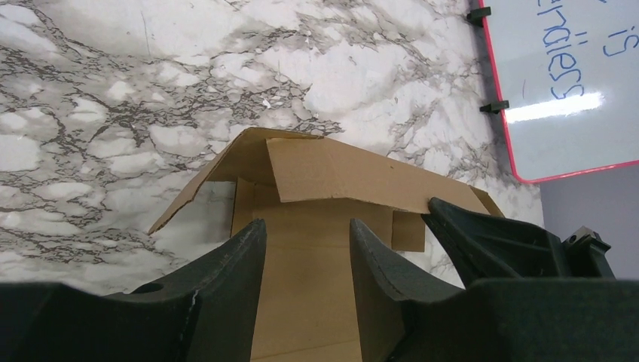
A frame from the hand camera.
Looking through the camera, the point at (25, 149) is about 18.6 centimetres away.
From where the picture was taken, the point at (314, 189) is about 17.5 centimetres away.
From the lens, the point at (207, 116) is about 25.4 centimetres away.
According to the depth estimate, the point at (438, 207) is 23.3 centimetres from the camera.
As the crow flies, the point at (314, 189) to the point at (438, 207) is 10.6 centimetres.
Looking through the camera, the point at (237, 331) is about 9.4 centimetres away.
